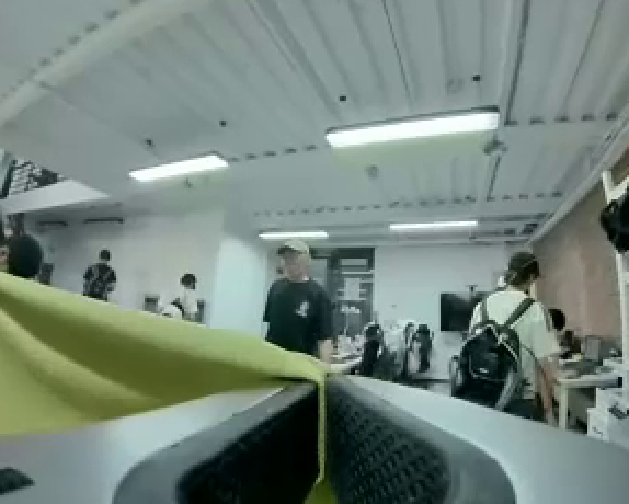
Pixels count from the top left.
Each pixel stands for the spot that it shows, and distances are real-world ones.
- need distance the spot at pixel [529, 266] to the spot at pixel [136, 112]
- 11.0 ft
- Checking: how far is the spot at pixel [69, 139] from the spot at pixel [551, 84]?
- 15.5 ft
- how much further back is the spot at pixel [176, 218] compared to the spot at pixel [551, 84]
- 10.0 ft
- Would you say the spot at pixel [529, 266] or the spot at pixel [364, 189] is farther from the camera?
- the spot at pixel [364, 189]
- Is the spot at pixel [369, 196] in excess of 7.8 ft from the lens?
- yes
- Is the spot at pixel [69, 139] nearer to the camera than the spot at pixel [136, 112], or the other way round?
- the spot at pixel [136, 112]
